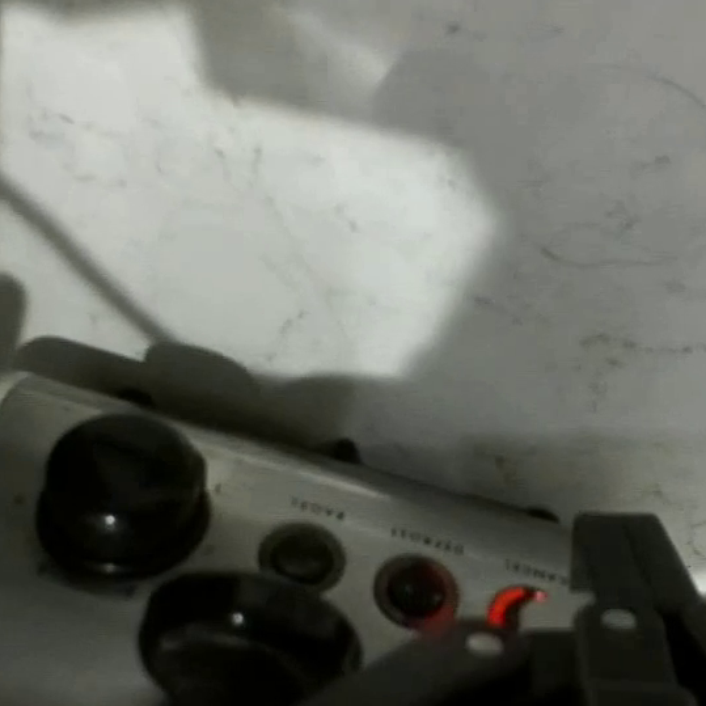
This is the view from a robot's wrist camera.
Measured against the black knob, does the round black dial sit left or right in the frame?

left

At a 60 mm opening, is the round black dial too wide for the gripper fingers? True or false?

false

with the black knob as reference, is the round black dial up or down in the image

up

